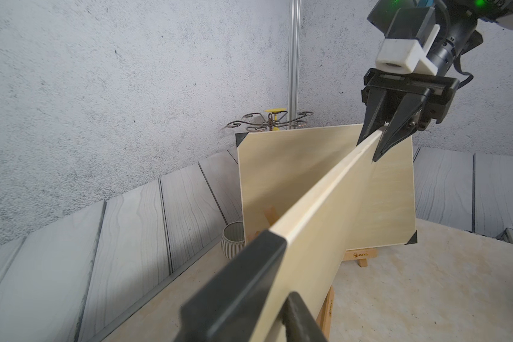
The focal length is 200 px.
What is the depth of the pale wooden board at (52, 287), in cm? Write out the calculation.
Physical size ~ 13.6 cm
Endpoints: (11, 264), (84, 306)
Size in pixels = sqrt((84 - 11)**2 + (306 - 264)**2) = 84 px
Distance from the camera = focal length * physical size / size in pixels = 200 * 13.6 / 84 = 32.4 cm
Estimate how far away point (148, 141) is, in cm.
46.4
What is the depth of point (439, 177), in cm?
68.0
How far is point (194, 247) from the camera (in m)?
0.602
